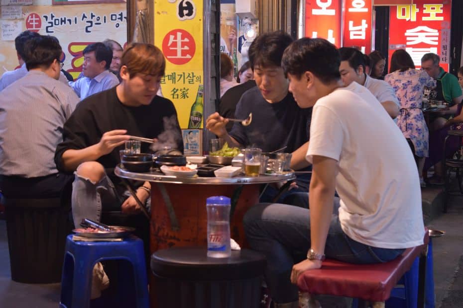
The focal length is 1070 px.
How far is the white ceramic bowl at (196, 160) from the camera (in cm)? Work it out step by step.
Edge pixels: (186, 159), (207, 159)
True span ≈ 13.0 cm
Span in pixels = 207 − 186 = 21 px
Distance = focal length × true span ÷ span in pixels = 1070 × 13.0 ÷ 21 = 662.4 cm
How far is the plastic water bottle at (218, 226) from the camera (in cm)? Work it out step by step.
Edge pixels: (218, 196), (218, 258)
True span ≈ 32.3 cm
Span in pixels = 258 − 196 = 62 px
Distance = focal length × true span ÷ span in pixels = 1070 × 32.3 ÷ 62 = 557.4 cm
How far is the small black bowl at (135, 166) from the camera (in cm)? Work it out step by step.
Edge pixels: (121, 164), (152, 165)
True span ≈ 17.5 cm
Span in pixels = √((152 − 121)² + (165 − 164)²) = 31 px
Distance = focal length × true span ÷ span in pixels = 1070 × 17.5 ÷ 31 = 604.0 cm
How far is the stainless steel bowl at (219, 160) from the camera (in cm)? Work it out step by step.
Edge pixels: (207, 159), (231, 161)
True span ≈ 14.8 cm
Span in pixels = √((231 − 207)² + (161 − 159)²) = 24 px
Distance = focal length × true span ÷ span in pixels = 1070 × 14.8 ÷ 24 = 659.8 cm
